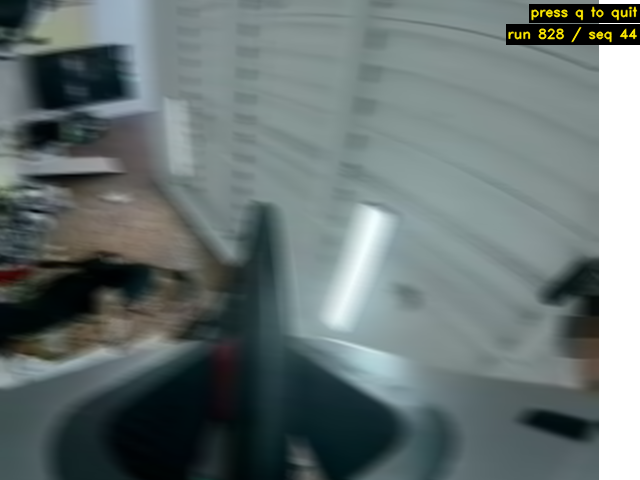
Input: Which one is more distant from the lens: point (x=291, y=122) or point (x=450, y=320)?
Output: point (x=291, y=122)
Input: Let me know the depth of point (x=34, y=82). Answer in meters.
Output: 5.08
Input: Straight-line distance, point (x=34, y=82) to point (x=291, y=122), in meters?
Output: 8.72
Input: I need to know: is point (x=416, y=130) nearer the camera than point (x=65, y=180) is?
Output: yes
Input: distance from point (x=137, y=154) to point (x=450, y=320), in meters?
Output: 6.46
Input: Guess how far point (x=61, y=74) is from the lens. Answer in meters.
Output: 5.54
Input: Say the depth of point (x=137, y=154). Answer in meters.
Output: 5.51
